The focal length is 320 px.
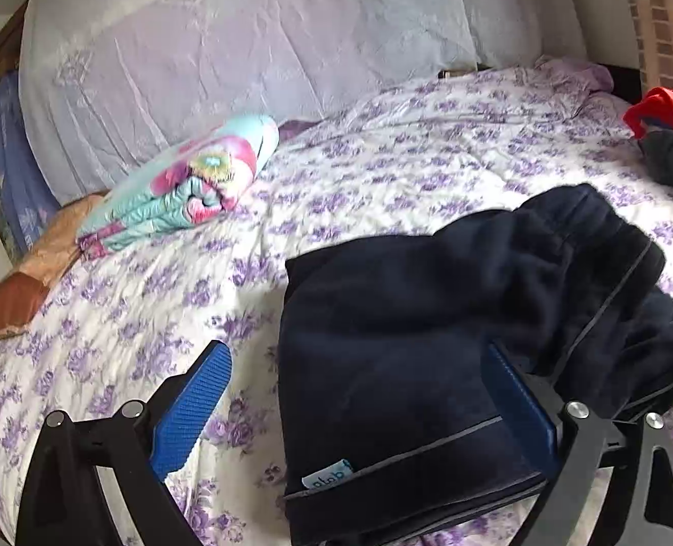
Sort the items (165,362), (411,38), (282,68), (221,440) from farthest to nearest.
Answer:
(282,68), (411,38), (165,362), (221,440)

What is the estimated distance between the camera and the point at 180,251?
0.43 m

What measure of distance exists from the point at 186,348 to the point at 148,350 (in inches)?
2.15

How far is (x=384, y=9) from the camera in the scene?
1.906ft

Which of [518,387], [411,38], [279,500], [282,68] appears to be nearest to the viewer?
[518,387]

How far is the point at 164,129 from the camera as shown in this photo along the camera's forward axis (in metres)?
0.77

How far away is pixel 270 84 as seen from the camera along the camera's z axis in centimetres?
73.5

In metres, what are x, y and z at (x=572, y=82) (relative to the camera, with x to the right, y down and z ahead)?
(0.615, -0.497, 0.531)

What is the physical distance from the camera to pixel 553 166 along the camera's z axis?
0.38 meters

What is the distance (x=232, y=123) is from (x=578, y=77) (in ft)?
3.04

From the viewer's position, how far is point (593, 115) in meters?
0.51

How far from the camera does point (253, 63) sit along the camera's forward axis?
27.28 inches

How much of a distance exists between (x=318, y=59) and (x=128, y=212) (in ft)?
1.98

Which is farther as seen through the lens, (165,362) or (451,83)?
(451,83)

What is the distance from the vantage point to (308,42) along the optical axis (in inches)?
26.09

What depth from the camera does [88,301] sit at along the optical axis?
15.02 inches

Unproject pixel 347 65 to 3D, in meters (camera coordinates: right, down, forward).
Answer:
(0.022, -0.544, 0.692)

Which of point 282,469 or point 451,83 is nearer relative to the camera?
point 282,469

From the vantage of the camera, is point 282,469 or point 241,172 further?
point 241,172

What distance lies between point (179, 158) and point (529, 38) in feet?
3.18

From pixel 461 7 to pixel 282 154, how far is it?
628 millimetres

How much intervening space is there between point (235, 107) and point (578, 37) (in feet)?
3.56

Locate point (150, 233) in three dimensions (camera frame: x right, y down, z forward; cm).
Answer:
(-35.7, -7.1, 52.1)
